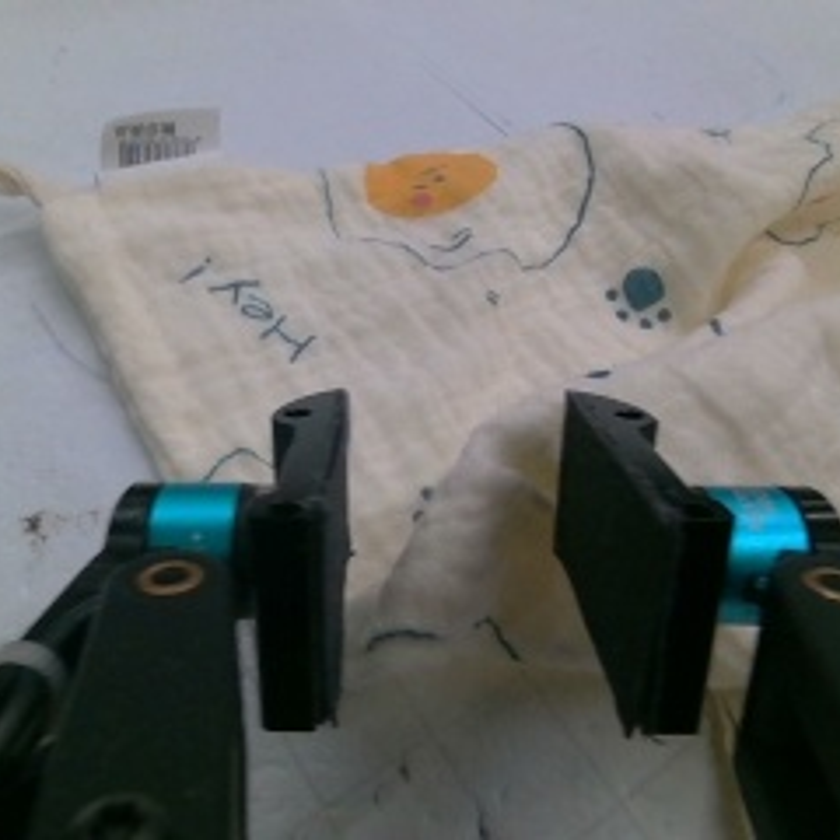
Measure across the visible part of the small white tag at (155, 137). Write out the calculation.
Real size: about 3.2 cm
Edge pixels: (103, 145), (217, 128)
Size in the image = sqrt((217 - 103)^2 + (145 - 128)^2) = 115 px
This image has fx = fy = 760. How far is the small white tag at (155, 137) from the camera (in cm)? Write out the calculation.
Distance from the camera = focal length * real size / size in the image = 760 * 3.2 / 115 = 21.1 cm
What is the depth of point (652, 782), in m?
0.123
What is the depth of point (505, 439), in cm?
11.5
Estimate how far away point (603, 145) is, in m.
0.199
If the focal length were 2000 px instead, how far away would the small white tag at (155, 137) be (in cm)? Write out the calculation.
Distance from the camera = focal length * real size / size in the image = 2000 * 3.2 / 115 = 55.7 cm
